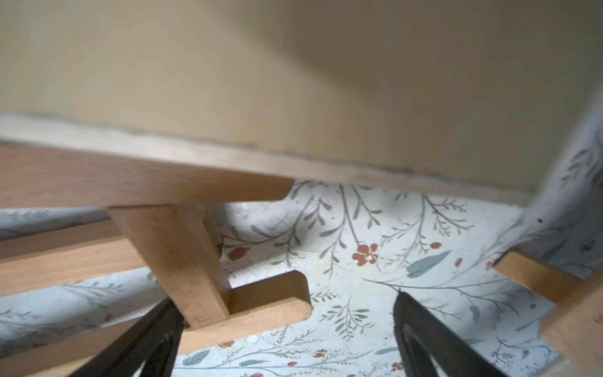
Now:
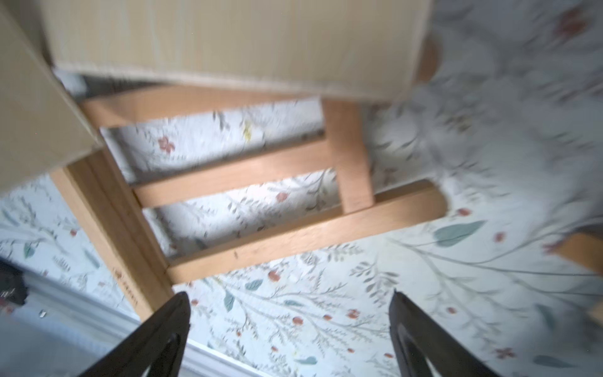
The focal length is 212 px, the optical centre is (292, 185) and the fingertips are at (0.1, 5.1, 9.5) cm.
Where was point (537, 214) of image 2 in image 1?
[490, 239]
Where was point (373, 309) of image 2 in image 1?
[341, 344]
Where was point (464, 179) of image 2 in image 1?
[441, 216]
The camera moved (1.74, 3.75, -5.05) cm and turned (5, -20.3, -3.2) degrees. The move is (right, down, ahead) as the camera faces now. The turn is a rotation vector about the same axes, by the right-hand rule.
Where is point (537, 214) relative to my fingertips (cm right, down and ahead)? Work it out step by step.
Match in image 1: (490, 239)
Lens distortion: small
With the camera's turn undone = (490, 239) rotated by (-5, 20.3, 3.2) degrees = (724, 324)
Shift in x = 724 - 537 = 187 px
Pixels from centre = 724 - 292 = 432 px
Depth = (focal length × move right - pixels from centre × move ahead) / shift = (212 × 1.74 - 432 × (-5.05)) / 187 = (368.88 - (-2181.6)) / 187 = 2550.48 / 187 = 13.6 cm
Right of the camera ≈ 15.9 cm
Down from the camera ≈ 1.8 cm
Offset = (right, down, depth) - fingertips = (15.9, 1.8, 13.6) - (0.1, 5.1, 9.5) = (15.8, -3.3, 4.1) cm
Is that point where the fingertips would close? no
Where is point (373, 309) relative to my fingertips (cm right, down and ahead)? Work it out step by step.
Match in image 1: (341, 344)
Lens distortion: small
With the camera's turn undone = (341, 344) rotated by (-5, 20.3, 3.2) degrees = (427, 411)
Shift in y = 411 - 309 = 102 px
Pixels from centre = 411 - 185 = 226 px
Depth = (focal length × move down - pixels from centre × move ahead) / shift = (212 × 3.75 - 226 × (-5.05)) / 102 = (795 - (-1141.3)) / 102 = 1936.3 / 102 = 19.0 cm
Right of the camera ≈ 7.3 cm
Down from the camera ≈ 10.4 cm
Offset = (right, down, depth) - fingertips = (7.3, 10.4, 19.0) - (0.1, 5.1, 9.5) = (7.2, 5.3, 9.5) cm
Is that point where the fingertips would close? no
